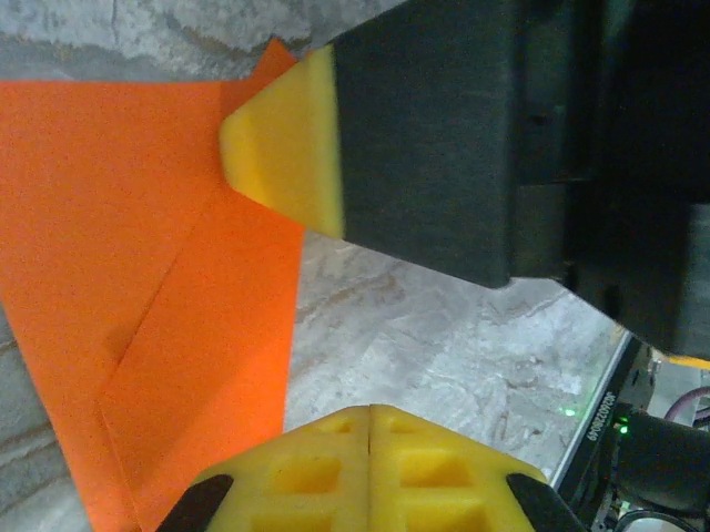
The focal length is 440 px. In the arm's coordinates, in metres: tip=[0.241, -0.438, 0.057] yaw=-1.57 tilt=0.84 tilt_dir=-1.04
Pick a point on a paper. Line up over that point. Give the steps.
Paper: pixel (134, 278)
Where the gripper would land: (269, 386)
Gap right in the image: about -0.035 m
Gap up in the image: about 0.032 m
Image right, in the arm's axes = (cos(yaw), sin(yaw)) = (cos(-1.57), sin(-1.57)) = (0.001, -1.000)
Image up, in the arm's axes = (-sin(yaw), cos(yaw)) = (1.000, 0.001)
Move = gap right * image right + gap up * image up = -0.035 * (0.001, -1.000) + 0.032 * (1.000, 0.001) = (0.032, 0.035) m
Goal = tip + move = (0.241, -0.438) + (0.032, 0.035) = (0.273, -0.403) m
Distance to move = sqrt(0.032^2 + 0.035^2) = 0.047 m
Lined up before moving (within 0.02 m)? 0.047 >= 0.02, so no
